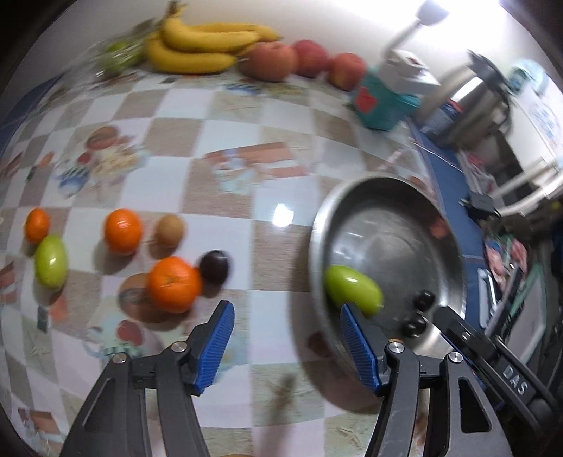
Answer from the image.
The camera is seven inches above the table.
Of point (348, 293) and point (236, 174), point (236, 174) is lower.
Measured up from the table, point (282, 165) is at zero inches.
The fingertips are two inches off the table.
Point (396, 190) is one inch above the table.
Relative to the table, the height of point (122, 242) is one inch.
